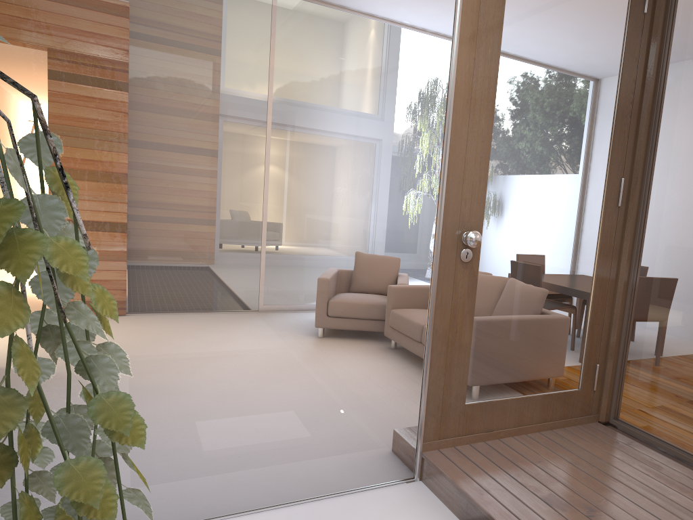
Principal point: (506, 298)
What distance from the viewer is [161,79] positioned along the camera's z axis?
180 centimetres

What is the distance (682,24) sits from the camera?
279 centimetres

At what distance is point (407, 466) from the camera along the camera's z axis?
8.39ft

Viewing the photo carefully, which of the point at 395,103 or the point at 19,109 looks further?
the point at 395,103

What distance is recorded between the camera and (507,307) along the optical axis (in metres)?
2.71

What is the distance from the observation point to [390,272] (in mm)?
2345

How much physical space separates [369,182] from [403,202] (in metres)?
0.16

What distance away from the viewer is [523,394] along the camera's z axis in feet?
9.37

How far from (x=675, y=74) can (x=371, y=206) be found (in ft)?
5.43

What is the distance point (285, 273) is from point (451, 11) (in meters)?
1.23

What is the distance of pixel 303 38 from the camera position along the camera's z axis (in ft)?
6.59

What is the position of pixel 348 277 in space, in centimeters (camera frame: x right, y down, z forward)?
(-63, -8, 225)

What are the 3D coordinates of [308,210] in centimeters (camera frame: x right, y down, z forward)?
(-75, -33, 212)

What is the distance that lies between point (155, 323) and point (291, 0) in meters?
1.19

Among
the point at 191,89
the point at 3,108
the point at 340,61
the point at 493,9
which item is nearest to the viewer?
the point at 3,108

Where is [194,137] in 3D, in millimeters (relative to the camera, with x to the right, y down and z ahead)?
(-1042, -533, 1881)

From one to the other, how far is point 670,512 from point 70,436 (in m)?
2.28

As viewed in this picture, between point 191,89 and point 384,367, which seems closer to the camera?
point 191,89

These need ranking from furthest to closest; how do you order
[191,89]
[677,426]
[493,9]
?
1. [677,426]
2. [493,9]
3. [191,89]

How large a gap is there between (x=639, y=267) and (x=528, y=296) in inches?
26.2

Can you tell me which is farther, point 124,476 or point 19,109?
point 124,476

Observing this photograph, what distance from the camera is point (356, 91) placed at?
214 cm

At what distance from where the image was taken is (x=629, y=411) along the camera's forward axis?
3.07 meters
